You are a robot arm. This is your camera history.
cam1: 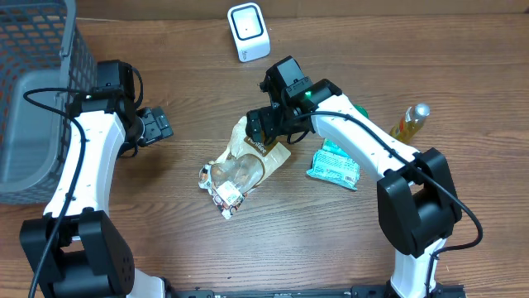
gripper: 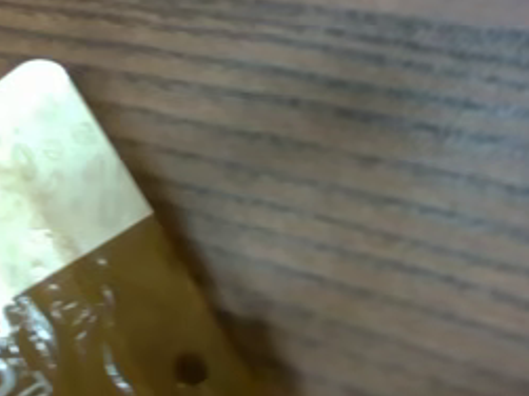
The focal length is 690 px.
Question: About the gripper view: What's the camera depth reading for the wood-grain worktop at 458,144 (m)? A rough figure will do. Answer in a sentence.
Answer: From the look of it, the wood-grain worktop at 458,144 is 0.16 metres from the camera.

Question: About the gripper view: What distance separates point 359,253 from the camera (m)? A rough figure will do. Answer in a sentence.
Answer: The camera depth at point 359,253 is 0.17 metres.

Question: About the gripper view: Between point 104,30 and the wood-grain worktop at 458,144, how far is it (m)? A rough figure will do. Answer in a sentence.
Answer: distance from the wood-grain worktop at 458,144 to point 104,30 is roughly 0.09 metres

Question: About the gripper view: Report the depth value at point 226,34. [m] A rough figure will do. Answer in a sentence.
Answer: The distance between the lens and point 226,34 is 0.17 metres.

